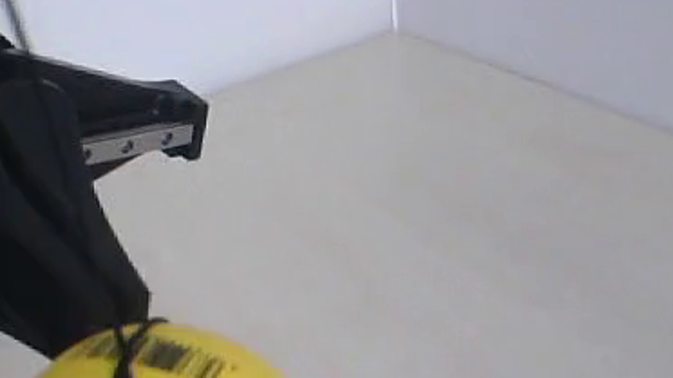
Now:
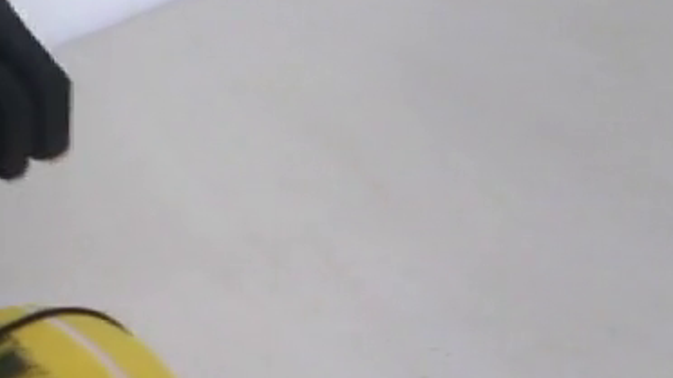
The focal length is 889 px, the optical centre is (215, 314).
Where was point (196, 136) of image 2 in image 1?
[199, 229]
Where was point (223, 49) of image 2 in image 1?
[224, 147]
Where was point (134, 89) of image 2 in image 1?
[139, 182]
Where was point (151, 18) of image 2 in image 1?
hidden
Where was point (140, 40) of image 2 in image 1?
hidden
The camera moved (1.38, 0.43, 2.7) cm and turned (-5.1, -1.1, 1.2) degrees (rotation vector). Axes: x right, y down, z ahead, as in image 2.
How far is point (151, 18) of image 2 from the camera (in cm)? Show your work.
Same point in image 1: hidden, so can't triangulate
Depth ≈ 91.5 cm
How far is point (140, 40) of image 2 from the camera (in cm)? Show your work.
Same point in image 1: hidden, so can't triangulate
Depth ≈ 87.3 cm
